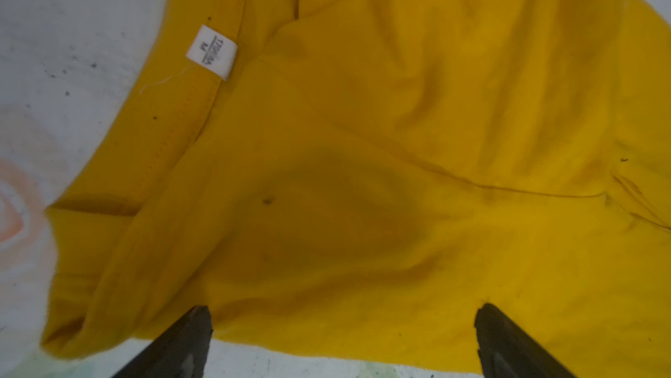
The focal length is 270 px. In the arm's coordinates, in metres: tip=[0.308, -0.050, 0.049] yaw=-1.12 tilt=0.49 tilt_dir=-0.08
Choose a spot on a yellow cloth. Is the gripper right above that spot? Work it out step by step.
Yellow cloth: at (464, 136)
Where the gripper would land: (324, 284)
Error right in the picture ≈ 0.065 m
Error up in the picture ≈ 0.062 m
Picture right, in the arm's axes = (cos(yaw), sin(yaw)) = (cos(-1.12), sin(-1.12)) = (0.436, -0.900)
Picture up, in the arm's axes = (-sin(yaw), cos(yaw)) = (0.900, 0.436)
Move = error right × picture right + error up × picture up = 0.065 × (0.436, -0.900) + 0.062 × (0.900, 0.436) = (0.084, -0.031) m
New position = tip + move = (0.308, -0.050) + (0.084, -0.031) = (0.392, -0.081) m
Length of the move = √(0.084² + (-0.031)²) = 0.090 m
Lined up (within 0.02 m)? 0.090 ≥ 0.02, so no
